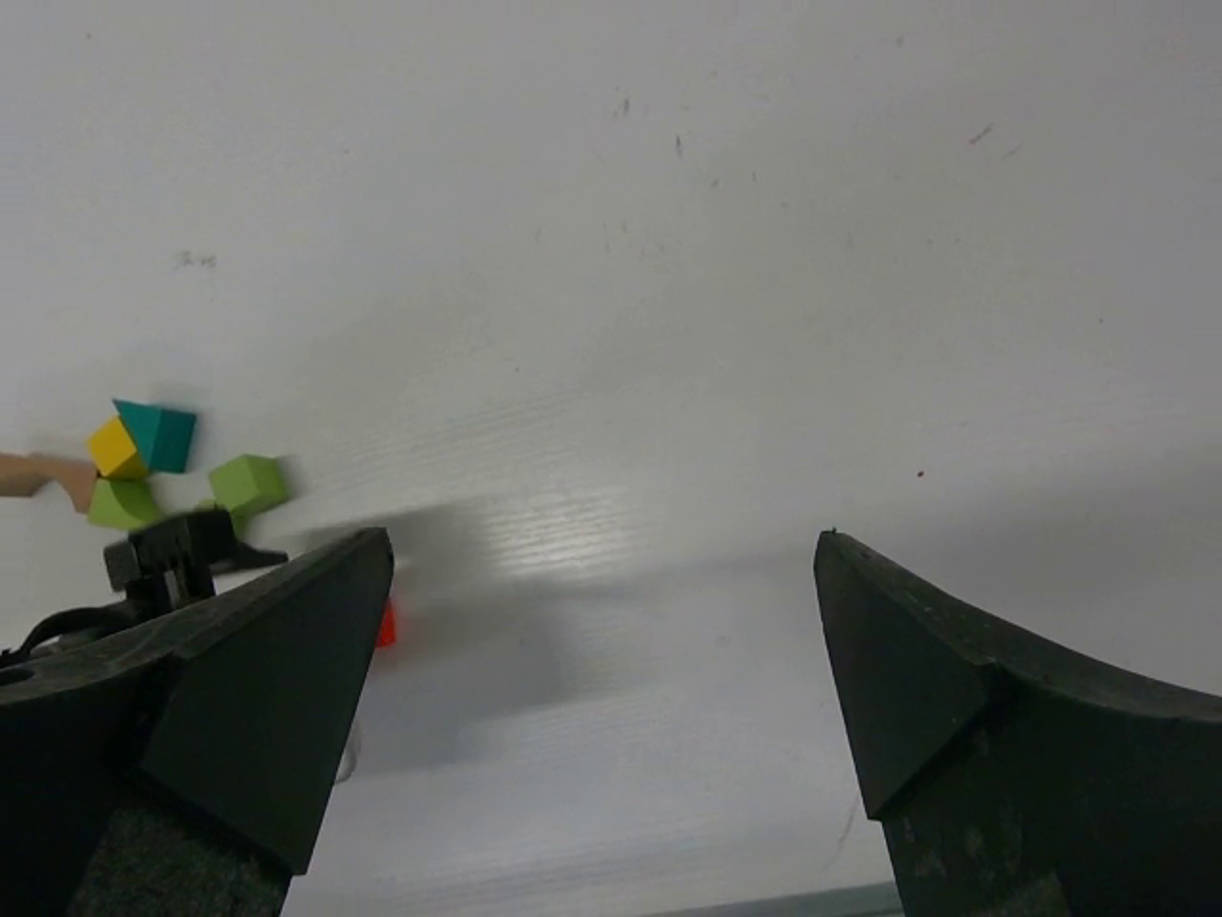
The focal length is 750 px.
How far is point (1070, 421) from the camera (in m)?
0.343
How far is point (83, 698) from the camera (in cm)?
6.8
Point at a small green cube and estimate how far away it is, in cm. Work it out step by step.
Location: (249, 486)
Edge pixels: (239, 458), (257, 512)
Size in pixels = √((257 - 239)² + (512 - 458)²) = 57 px
Real size ≈ 3.0 cm
Distance = focal length × real size / size in pixels = 750 × 3.0 / 57 = 39.5 cm
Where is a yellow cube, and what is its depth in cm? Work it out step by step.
Location: (111, 447)
Edge pixels: (102, 427), (127, 478)
Size in pixels = √((127 - 102)² + (478 - 427)²) = 57 px
Real size ≈ 3.0 cm
Distance = focal length × real size / size in pixels = 750 × 3.0 / 57 = 39.5 cm
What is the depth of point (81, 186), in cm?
44.9
